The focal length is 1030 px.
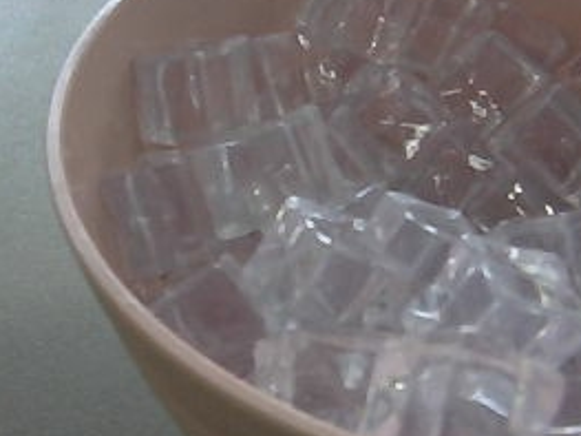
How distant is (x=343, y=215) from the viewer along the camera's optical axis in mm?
209

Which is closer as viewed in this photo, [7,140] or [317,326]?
[317,326]

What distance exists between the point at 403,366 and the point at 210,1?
4.93 inches

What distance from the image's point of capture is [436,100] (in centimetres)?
26.6

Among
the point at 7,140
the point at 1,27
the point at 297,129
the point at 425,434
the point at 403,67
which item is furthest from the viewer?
the point at 1,27

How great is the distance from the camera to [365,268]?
0.629 ft

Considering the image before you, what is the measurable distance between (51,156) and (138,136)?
44 millimetres

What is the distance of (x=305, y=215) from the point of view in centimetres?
20.3

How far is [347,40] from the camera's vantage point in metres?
0.27

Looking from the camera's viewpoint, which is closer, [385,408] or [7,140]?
[385,408]

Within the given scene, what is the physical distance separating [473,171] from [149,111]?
3.18 inches

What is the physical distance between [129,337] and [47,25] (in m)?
0.29

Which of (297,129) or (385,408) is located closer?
(385,408)

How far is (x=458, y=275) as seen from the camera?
186 millimetres

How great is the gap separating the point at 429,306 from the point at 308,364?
2.8 centimetres

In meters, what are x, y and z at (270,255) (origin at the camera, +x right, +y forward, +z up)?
(-0.004, 0.202, -0.007)

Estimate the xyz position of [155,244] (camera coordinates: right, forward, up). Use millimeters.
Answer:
(-28, 215, -6)

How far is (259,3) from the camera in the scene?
264mm

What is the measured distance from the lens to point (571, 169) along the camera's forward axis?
10.19 inches

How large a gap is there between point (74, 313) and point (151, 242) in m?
0.09

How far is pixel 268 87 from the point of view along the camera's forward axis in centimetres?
25.2

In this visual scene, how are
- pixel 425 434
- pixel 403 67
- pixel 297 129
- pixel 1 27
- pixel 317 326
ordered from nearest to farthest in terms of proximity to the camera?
pixel 425 434 → pixel 317 326 → pixel 297 129 → pixel 403 67 → pixel 1 27

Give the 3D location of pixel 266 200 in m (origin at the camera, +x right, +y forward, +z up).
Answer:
(-0.005, 0.219, 0.004)
